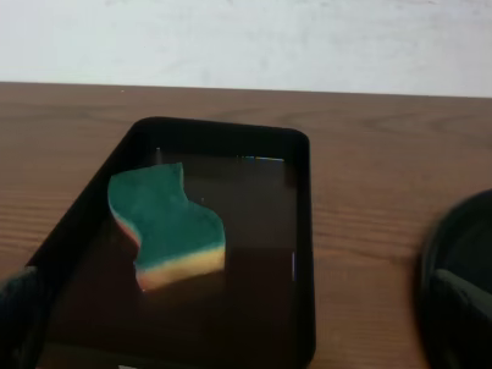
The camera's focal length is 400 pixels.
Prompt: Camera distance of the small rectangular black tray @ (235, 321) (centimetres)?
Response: It's 26.8 centimetres away.

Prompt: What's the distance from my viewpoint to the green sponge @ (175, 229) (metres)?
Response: Somewhere near 0.305 metres.

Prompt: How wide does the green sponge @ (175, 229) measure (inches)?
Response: My estimate is 2.5 inches.

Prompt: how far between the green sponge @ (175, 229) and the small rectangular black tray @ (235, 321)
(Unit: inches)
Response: Roughly 3.2 inches.

